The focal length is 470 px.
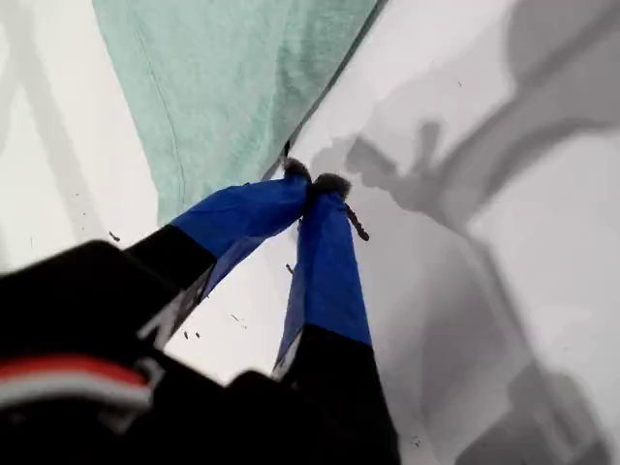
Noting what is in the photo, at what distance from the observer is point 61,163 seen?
310 mm

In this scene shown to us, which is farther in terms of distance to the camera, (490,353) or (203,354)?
(203,354)

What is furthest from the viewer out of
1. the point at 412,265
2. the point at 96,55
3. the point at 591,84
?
the point at 96,55

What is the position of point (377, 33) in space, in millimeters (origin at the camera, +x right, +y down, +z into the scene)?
(23, -66, 157)

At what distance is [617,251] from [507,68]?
0.197ft

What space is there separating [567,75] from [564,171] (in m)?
0.026

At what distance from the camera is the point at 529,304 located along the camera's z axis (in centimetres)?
15.3

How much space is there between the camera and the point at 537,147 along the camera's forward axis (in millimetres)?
138

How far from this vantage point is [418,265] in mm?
173

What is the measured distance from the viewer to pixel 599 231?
0.135 metres

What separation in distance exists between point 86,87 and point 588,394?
276 mm

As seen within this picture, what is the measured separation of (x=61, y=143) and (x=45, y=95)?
31 mm

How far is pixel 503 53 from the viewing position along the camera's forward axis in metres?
0.137

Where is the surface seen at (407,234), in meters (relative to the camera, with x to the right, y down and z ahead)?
(0.036, 0.001, 0.172)

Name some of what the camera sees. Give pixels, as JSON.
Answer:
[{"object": "shirt", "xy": [243, 78]}]

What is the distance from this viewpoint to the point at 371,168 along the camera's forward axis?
0.562ft

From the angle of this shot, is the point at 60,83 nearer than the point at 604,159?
No

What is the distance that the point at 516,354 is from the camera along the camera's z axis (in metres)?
0.160
